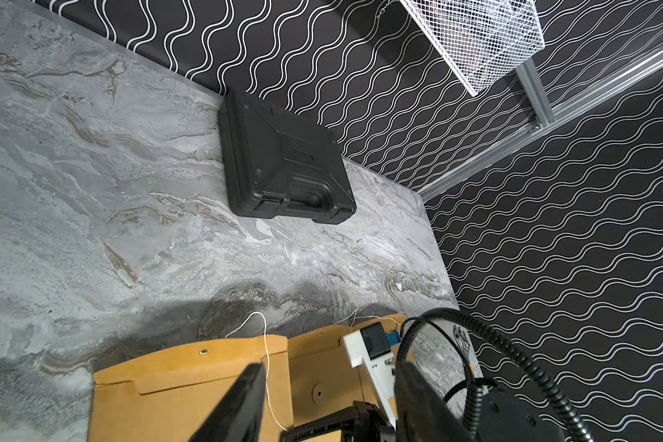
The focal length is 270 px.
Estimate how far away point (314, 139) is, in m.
0.501
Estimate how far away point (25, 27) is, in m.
0.304
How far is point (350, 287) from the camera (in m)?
0.508
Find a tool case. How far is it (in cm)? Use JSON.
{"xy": [284, 165], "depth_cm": 41.7}
